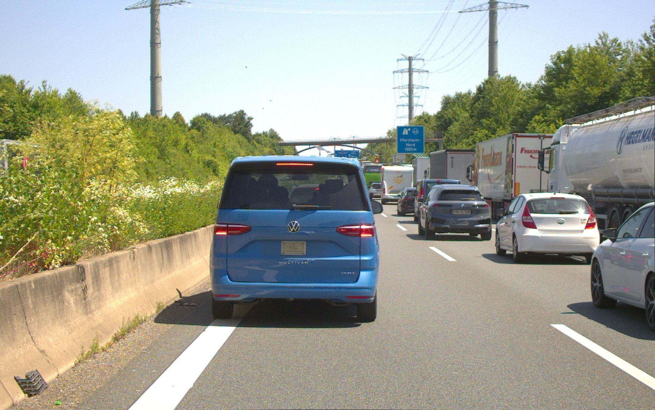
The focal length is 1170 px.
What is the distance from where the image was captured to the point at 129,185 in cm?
1382

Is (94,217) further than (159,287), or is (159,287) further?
(159,287)

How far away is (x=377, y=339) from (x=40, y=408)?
185 inches

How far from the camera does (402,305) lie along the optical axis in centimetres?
1544

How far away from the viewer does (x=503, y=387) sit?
30.0 ft

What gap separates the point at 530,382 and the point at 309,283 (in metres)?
3.73

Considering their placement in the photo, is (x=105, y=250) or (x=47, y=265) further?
(x=105, y=250)

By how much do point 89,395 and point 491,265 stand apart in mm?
15935

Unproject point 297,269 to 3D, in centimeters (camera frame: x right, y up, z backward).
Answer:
(-30, -73, -1253)

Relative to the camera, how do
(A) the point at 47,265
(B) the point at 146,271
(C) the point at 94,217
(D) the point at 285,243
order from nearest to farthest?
1. (A) the point at 47,265
2. (C) the point at 94,217
3. (D) the point at 285,243
4. (B) the point at 146,271

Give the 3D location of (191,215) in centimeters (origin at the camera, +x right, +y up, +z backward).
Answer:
(-201, -21, -1758)

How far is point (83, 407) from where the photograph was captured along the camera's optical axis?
797 centimetres

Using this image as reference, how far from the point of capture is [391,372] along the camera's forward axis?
31.9 ft

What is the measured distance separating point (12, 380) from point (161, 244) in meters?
6.93

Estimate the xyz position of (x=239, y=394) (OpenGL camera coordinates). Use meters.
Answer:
(-0.64, -1.42, -8.67)

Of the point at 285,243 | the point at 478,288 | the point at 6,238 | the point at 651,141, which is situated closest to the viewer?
the point at 6,238

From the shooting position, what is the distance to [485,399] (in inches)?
336

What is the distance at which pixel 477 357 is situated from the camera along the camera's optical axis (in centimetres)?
1068

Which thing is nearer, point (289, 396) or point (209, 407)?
point (209, 407)

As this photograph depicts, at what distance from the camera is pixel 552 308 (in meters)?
15.3

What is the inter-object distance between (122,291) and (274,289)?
5.23 feet

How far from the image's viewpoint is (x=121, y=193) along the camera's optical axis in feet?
45.0

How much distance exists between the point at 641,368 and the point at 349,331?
3450 mm
